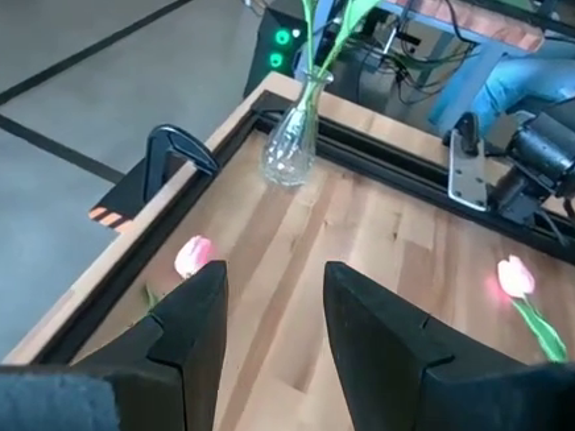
Moving straight along its axis, the tool tip reaches the level of the pink artificial tulip near column 193, row 256 after 10.7 in.
The pink artificial tulip near column 193, row 256 is positioned to the gripper's left.
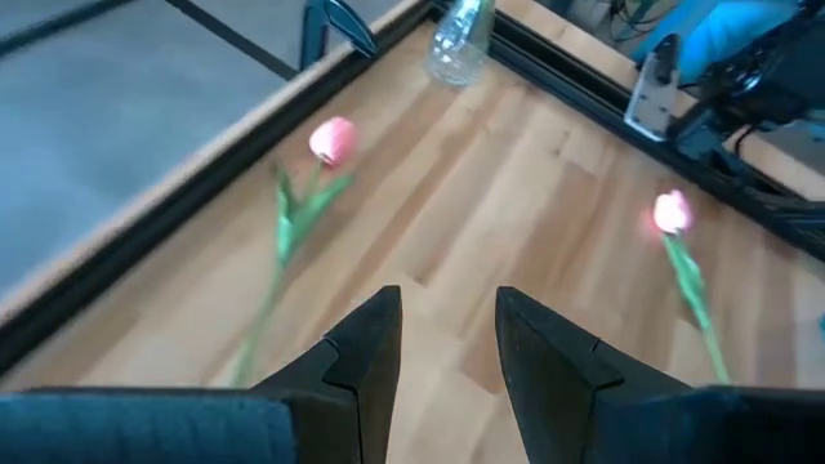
Moving straight along its axis, the tool tip reaches the level of the pink artificial tulip near column 333, row 135 after 11.1 in.
The pink artificial tulip near column 333, row 135 is positioned to the gripper's left.
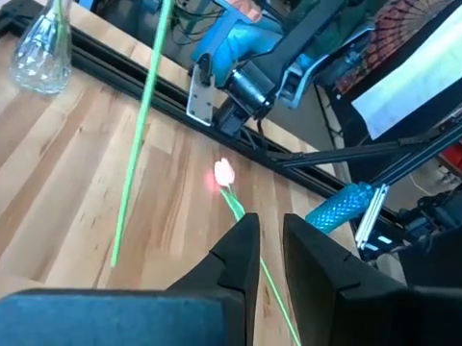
Moving straight along its axis, the tool tip reaches the level of the pink tulip near column 222, row 169 after 15.8 in.
The pink tulip near column 222, row 169 is positioned to the gripper's left.
